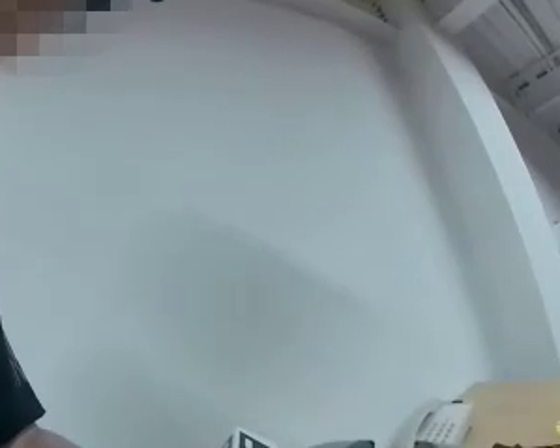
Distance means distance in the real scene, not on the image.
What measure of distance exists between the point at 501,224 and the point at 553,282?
1.293 ft

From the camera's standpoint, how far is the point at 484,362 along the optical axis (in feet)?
2.635

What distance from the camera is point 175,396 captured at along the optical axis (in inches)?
21.12

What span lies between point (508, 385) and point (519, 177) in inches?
40.64

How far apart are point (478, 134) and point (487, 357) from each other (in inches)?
38.73

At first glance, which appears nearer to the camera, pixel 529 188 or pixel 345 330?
pixel 345 330

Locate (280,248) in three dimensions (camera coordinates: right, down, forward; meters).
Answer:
(-0.001, 0.062, 0.766)

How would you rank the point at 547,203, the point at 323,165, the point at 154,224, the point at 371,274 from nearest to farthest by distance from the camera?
the point at 154,224 < the point at 371,274 < the point at 323,165 < the point at 547,203

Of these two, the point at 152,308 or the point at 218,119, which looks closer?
the point at 152,308

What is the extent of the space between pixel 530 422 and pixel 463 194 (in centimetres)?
98.6

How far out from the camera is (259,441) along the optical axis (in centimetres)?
28.4

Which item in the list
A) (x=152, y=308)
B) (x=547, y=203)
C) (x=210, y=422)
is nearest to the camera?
(x=210, y=422)

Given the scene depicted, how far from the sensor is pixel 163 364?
0.563 m

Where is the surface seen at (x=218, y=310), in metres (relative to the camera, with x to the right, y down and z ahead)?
(-0.144, 0.184, 0.647)

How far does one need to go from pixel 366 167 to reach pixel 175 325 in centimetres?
78.7

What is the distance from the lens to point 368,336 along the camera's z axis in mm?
719

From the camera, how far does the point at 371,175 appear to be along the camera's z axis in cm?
101.5

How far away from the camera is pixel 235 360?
1.977 feet

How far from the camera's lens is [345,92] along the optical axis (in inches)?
46.50

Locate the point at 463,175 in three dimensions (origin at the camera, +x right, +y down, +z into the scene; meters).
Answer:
(0.773, -0.261, 1.102)

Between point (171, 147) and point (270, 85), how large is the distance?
0.431 m

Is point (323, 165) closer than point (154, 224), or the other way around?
point (154, 224)

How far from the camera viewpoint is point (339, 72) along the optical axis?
4.053 ft
